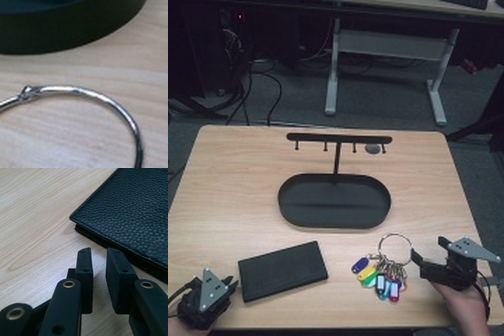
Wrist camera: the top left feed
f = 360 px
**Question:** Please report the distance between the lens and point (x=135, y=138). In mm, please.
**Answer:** 165

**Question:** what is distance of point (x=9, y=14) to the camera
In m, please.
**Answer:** 0.203

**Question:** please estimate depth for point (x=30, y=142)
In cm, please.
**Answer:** 17.3

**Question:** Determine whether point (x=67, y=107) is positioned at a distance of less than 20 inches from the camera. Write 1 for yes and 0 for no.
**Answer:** 1

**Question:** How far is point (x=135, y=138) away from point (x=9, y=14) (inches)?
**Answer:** 3.8

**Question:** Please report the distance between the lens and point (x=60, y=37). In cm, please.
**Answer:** 21.5

